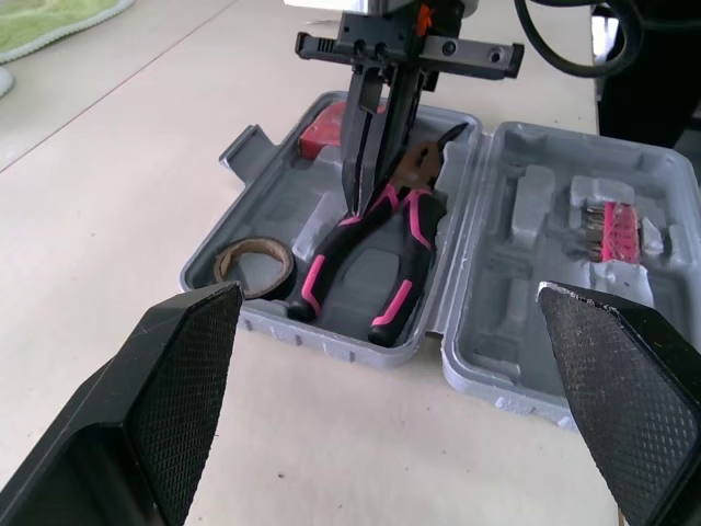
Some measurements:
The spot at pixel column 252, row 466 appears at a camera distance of 168 mm.
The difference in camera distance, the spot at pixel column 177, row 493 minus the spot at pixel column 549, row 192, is -181 mm.
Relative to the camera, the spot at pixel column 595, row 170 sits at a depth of 272 mm.
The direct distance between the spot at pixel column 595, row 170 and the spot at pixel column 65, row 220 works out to 335 mm.
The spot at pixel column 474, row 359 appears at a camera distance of 176 mm.
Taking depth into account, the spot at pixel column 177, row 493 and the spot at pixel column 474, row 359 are 134 mm apart.
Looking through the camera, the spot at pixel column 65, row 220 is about 264 mm away.
